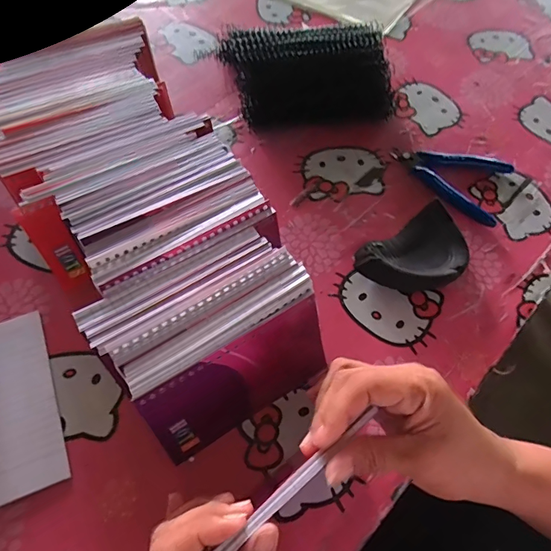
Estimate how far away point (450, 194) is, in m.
0.426
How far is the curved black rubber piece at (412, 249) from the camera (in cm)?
37.3
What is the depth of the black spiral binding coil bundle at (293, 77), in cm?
44.9
